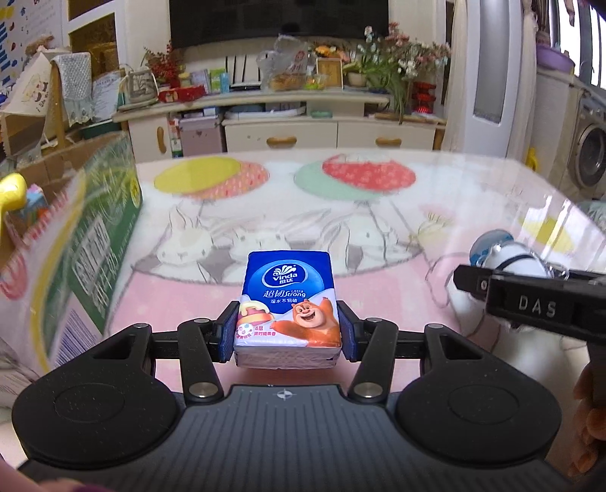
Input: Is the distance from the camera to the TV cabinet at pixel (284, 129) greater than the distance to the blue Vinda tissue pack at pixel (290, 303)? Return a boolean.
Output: True
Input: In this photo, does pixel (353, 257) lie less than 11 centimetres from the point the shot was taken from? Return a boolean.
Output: False
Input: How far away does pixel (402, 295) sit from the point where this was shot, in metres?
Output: Roughly 0.185 metres.
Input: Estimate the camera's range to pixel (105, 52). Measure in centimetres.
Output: Depth: 108.1 centimetres.
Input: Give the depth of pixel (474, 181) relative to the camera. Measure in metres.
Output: 0.331 metres or so.
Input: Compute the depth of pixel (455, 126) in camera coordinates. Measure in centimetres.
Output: Pixel (455, 126) sits about 109.7 centimetres away.
